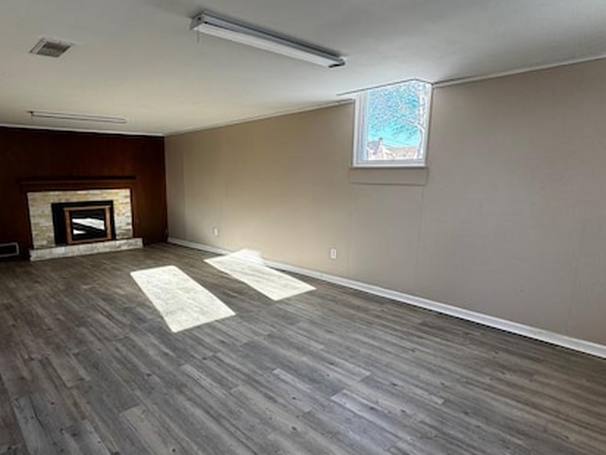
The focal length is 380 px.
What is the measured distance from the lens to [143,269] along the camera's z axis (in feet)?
18.8

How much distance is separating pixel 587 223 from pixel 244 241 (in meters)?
4.53

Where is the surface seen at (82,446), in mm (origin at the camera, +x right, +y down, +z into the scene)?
(-1245, 1241, 1885)

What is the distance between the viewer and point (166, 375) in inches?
107

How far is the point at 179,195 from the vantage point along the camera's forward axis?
7.73 metres

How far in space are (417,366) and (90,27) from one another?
337cm

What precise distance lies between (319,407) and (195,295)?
101 inches

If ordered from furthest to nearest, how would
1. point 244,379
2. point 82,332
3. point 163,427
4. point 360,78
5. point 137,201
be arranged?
point 137,201, point 360,78, point 82,332, point 244,379, point 163,427

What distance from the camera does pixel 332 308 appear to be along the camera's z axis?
4362 mm

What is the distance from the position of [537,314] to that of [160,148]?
7.05 metres

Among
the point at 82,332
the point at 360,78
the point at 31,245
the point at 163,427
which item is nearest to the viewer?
the point at 163,427

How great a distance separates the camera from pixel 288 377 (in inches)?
111

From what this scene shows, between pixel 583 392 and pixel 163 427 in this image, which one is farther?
pixel 583 392

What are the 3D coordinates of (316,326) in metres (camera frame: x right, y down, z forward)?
(0.10, 1.01, 3.84)

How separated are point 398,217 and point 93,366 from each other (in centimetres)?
359

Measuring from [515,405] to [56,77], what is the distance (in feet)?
14.7

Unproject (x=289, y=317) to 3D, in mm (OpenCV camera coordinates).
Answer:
(-177, 978, 4029)

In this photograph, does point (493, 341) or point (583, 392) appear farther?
point (493, 341)

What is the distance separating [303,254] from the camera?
574 cm

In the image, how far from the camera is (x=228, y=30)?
2.35 meters

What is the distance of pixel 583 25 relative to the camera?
2827 mm

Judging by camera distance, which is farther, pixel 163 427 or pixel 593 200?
pixel 593 200

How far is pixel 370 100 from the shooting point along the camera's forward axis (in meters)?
4.88
